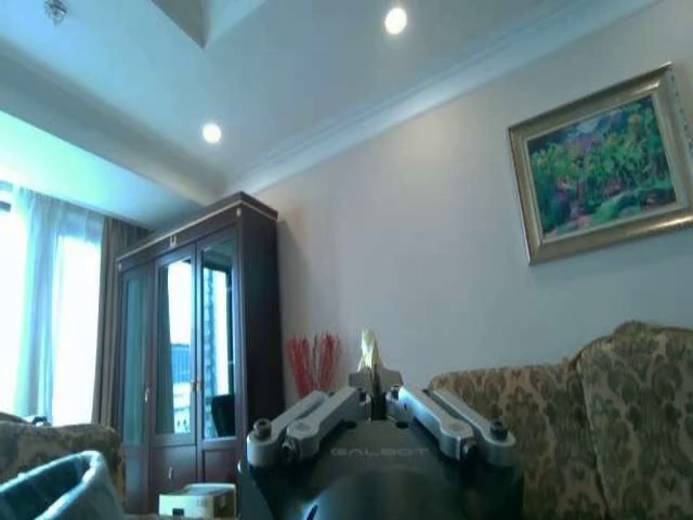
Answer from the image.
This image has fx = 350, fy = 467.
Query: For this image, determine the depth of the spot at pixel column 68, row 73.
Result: 2099 mm
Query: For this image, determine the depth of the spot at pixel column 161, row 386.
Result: 2763 mm
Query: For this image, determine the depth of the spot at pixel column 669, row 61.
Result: 1847 mm
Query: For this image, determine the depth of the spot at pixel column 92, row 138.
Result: 2354 mm
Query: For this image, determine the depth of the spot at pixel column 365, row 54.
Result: 2246 mm
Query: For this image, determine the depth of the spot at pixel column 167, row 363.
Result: 2784 mm
